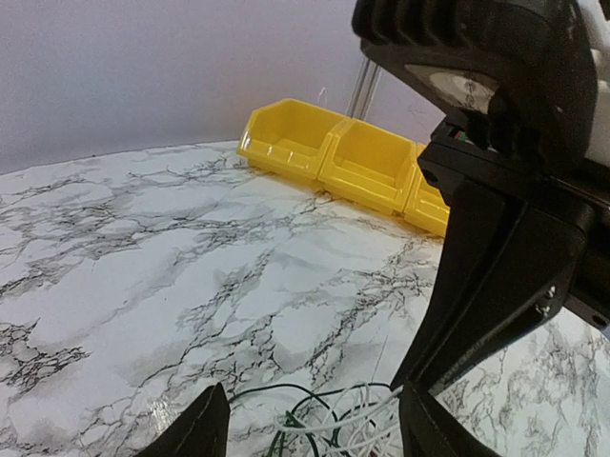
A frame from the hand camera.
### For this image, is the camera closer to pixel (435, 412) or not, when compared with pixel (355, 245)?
Yes

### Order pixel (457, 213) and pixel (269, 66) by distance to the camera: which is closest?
Pixel (457, 213)

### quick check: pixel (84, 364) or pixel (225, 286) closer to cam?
Pixel (84, 364)

